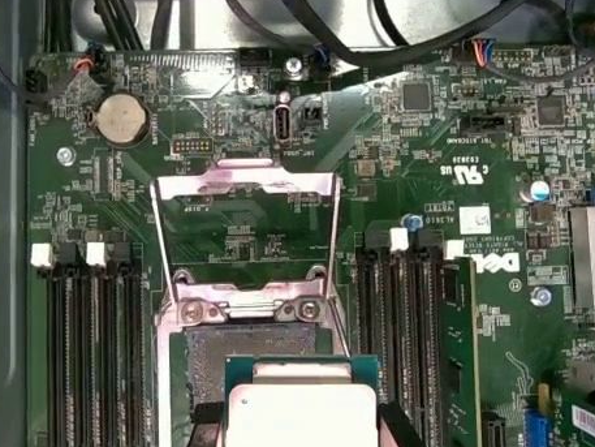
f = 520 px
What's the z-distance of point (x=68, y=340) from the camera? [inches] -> I'd estimate 8.0 in.
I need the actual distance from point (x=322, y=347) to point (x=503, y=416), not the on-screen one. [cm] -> roughly 8.0 cm
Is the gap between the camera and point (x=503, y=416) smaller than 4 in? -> no
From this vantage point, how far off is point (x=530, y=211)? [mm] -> 221 mm, roughly.
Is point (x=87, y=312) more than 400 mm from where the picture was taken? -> no
